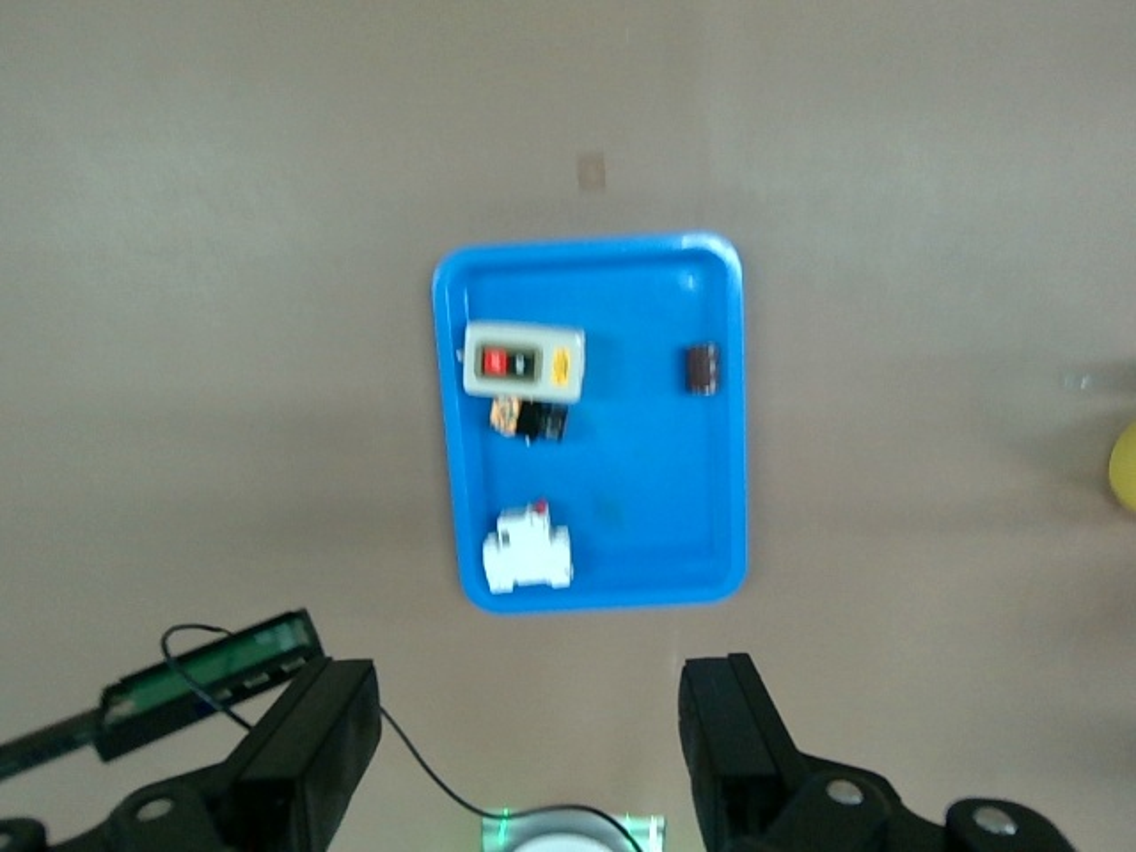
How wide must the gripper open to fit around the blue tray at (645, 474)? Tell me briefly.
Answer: The real-world width of the blue tray at (645, 474) is close to 10.4 in.
